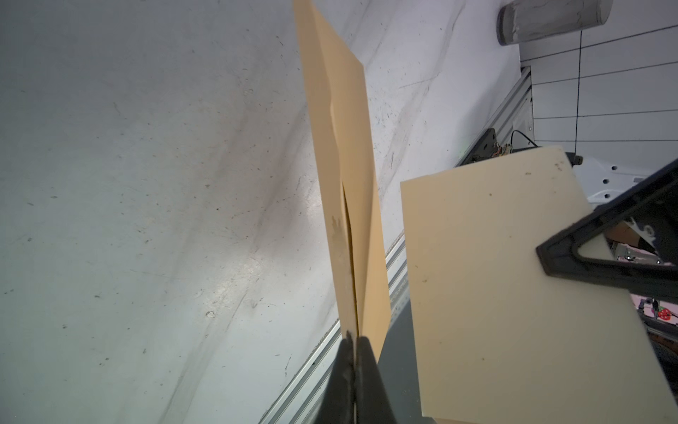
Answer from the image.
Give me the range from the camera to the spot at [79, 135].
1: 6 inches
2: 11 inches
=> 1
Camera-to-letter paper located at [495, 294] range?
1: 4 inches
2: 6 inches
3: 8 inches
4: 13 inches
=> 2
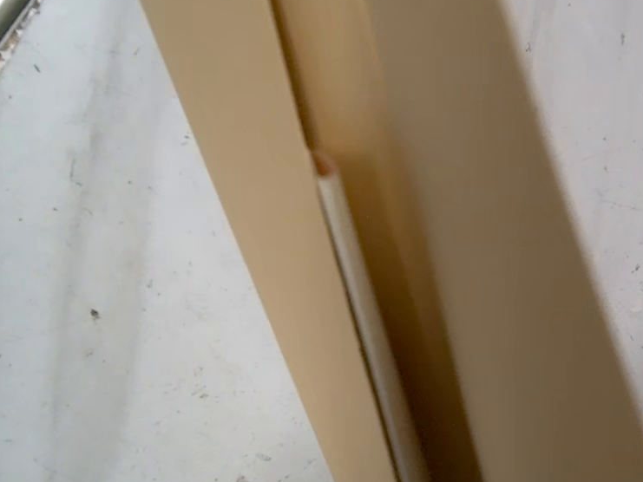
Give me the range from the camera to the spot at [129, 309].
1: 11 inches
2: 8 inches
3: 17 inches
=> 2
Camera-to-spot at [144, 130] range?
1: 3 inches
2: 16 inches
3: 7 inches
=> 3
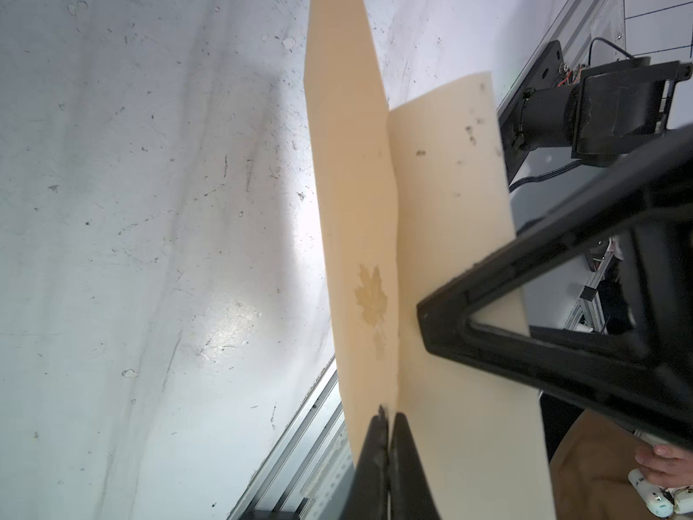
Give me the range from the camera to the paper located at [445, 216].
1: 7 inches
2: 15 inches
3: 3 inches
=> 3
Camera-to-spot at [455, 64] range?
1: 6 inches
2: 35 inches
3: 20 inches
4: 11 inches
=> 4
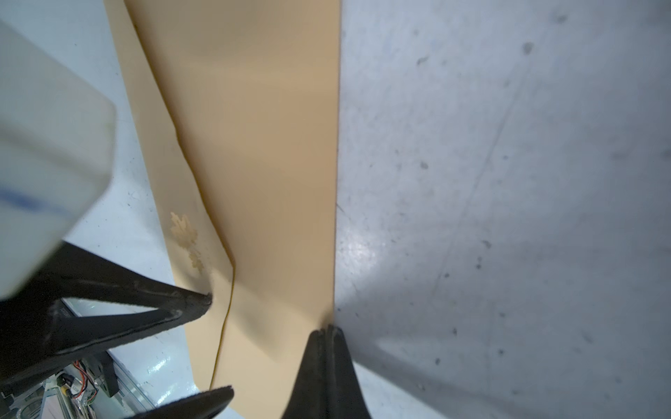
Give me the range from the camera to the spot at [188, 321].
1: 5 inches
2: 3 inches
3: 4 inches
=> 1
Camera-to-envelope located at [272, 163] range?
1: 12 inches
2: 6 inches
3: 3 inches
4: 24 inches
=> 3
